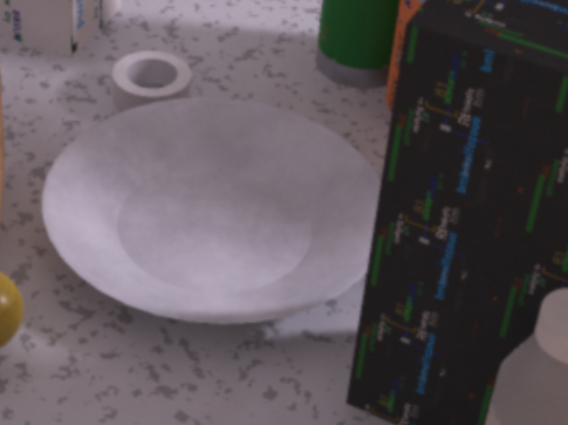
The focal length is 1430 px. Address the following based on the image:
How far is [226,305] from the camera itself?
29.27 inches

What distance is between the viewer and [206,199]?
0.817m

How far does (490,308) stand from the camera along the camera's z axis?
24.95 inches

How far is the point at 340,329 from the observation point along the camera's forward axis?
2.468 feet

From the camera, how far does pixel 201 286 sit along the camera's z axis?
2.500 ft

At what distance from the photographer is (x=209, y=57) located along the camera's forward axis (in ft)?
3.057

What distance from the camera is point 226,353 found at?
0.733m
